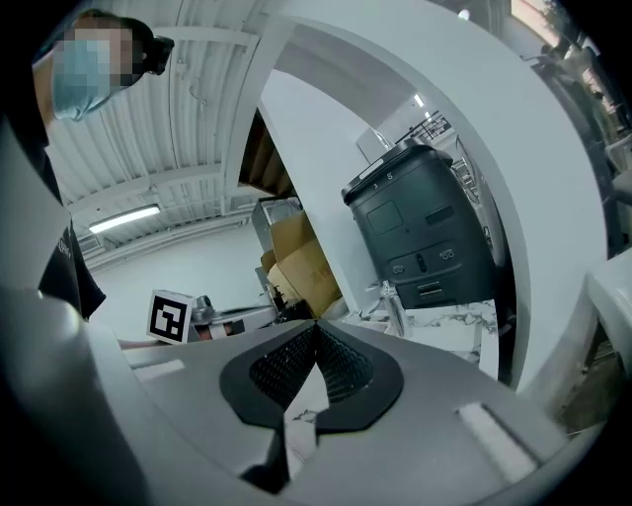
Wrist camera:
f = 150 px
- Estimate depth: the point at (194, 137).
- Approximately 119.4 centimeters
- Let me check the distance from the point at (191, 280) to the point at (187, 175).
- Approximately 194.9 centimeters
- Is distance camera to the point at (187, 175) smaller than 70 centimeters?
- No
